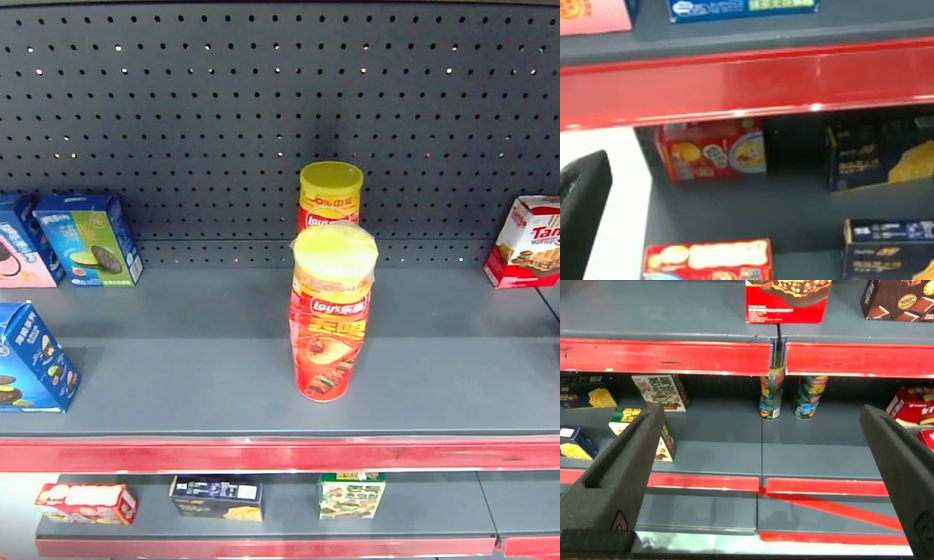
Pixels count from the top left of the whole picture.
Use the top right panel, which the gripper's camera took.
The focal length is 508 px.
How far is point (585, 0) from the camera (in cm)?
30.3
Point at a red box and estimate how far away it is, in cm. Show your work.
Position in the image: (709, 271)
Edge pixels: (645, 277), (772, 271)
Apparent size = √((772 − 645)² + (277 − 271)²) = 127 px
Actual size ≈ 16.6 cm
Depth = focal length × actual size ÷ apparent size = 508 × 16.6 ÷ 127 = 66.4 cm
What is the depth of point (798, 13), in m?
0.323
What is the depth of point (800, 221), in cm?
78.1
